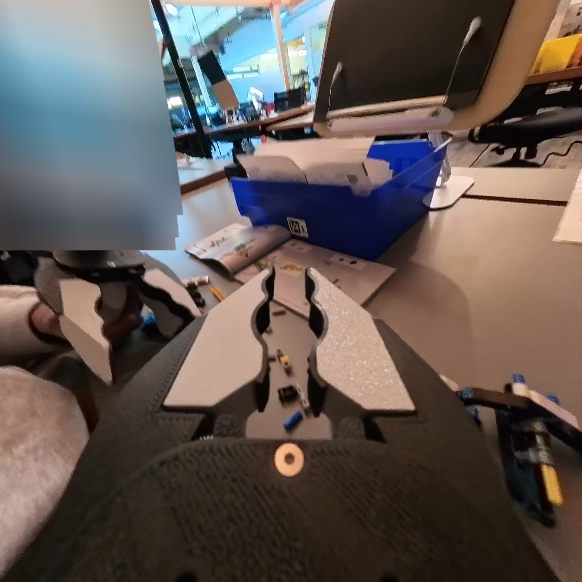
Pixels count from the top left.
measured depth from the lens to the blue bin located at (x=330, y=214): 0.324 meters
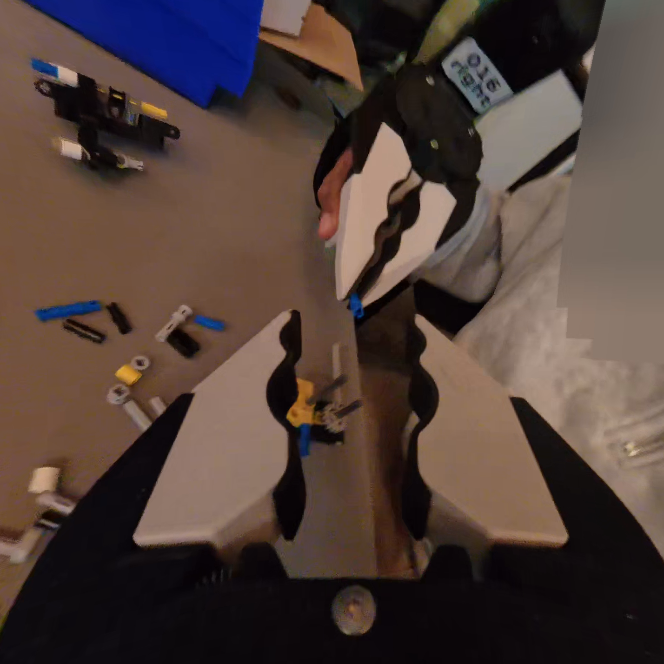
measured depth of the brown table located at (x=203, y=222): 0.265 meters
